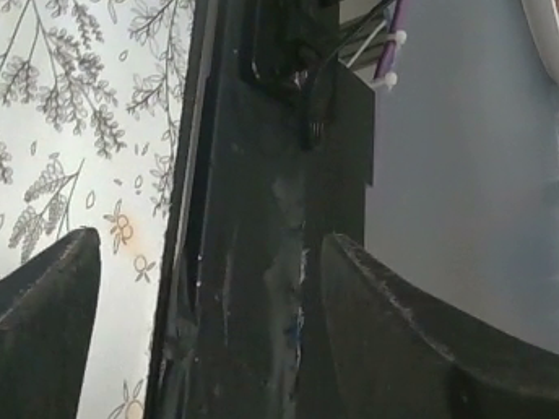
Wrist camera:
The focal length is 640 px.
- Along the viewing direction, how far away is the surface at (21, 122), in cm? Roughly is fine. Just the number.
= 20
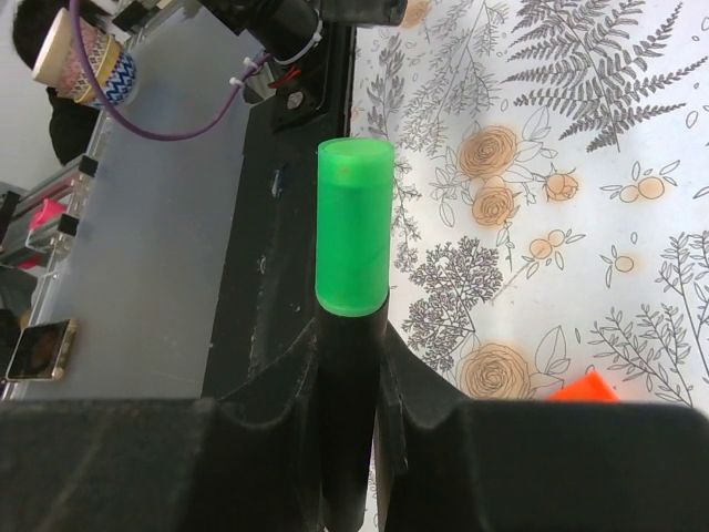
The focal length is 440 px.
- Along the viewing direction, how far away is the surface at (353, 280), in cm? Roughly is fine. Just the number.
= 9
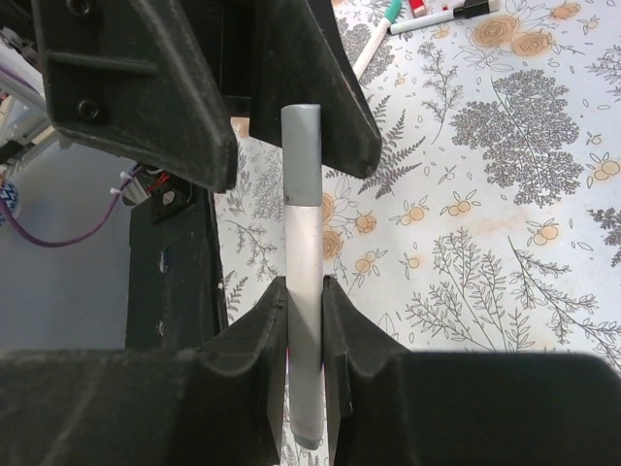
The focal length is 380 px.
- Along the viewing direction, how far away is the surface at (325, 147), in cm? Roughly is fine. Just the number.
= 12
